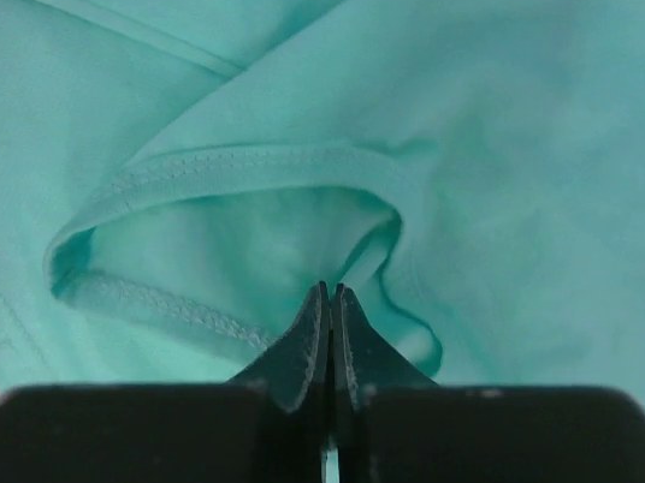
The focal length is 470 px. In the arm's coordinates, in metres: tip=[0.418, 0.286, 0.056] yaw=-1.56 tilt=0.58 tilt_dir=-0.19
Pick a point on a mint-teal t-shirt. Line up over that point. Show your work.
Mint-teal t-shirt: at (465, 132)
Going straight down, the gripper lands at: (325, 274)
Offset right in the picture ~ 0.048 m
Offset up in the picture ~ 0.049 m
Picture right, in the arm's axes = (cos(yaw), sin(yaw)) = (cos(-1.56), sin(-1.56)) = (0.011, -1.000)
Picture up, in the arm's axes = (-sin(yaw), cos(yaw)) = (1.000, 0.011)
Move = offset right * picture right + offset up * picture up = 0.048 * (0.011, -1.000) + 0.049 * (1.000, 0.011) = (0.050, -0.047) m
Goal = tip + move = (0.418, 0.286) + (0.050, -0.047) = (0.468, 0.239) m
Distance to move = sqrt(0.050**2 + (-0.047)**2) = 0.069 m
Already lined up (within 0.02 m)? 0.069 >= 0.02, so no
